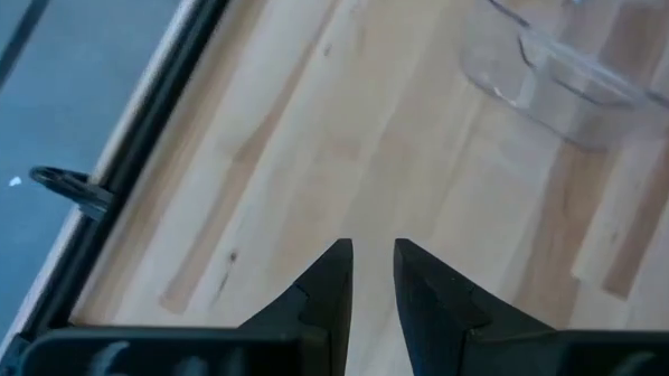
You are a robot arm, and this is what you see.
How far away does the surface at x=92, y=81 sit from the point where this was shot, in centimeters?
around 134.6 cm
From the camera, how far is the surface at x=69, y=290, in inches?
around 12.5 in
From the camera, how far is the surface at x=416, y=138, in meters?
around 0.305 m
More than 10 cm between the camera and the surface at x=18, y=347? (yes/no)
yes
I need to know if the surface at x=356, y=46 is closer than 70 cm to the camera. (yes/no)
yes
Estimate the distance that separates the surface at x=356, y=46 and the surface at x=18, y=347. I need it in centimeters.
around 38.0 cm
